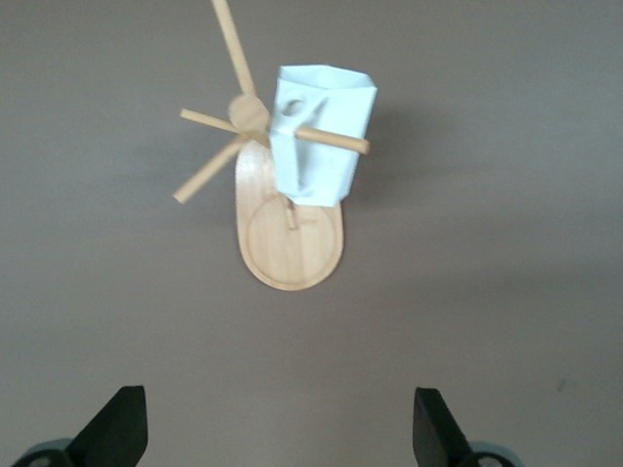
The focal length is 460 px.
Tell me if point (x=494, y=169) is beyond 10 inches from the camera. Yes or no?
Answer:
yes
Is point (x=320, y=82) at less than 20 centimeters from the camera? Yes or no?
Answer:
no
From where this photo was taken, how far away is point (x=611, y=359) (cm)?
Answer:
about 61.6 centimeters
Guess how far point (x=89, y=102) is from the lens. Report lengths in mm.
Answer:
about 604 millimeters
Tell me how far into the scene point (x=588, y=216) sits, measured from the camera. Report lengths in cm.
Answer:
about 59.9 centimeters
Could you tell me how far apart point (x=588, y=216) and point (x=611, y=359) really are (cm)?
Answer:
about 20.1 centimeters
